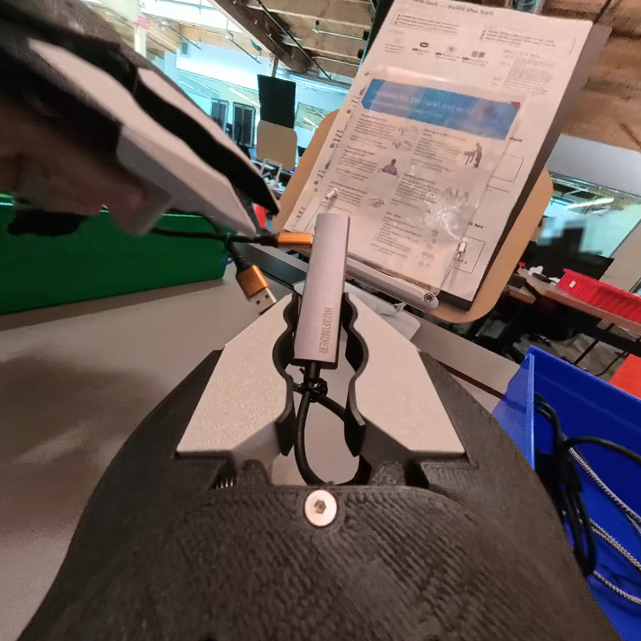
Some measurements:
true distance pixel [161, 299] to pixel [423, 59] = 0.512 metres
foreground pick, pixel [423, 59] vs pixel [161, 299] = pixel [161, 299]
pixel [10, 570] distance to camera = 0.123 metres
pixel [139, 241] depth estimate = 0.299 metres
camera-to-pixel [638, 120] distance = 4.314 metres
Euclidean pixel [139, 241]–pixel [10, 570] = 0.274 metres
